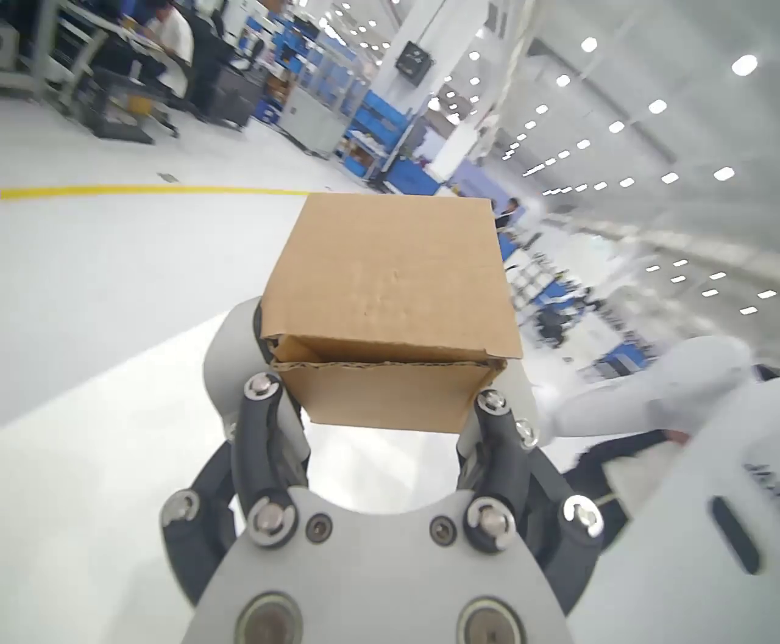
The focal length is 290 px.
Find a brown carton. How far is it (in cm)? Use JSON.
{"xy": [388, 314], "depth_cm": 8.8}
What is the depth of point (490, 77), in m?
6.37
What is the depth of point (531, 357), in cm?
469.6
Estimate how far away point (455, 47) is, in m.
5.38
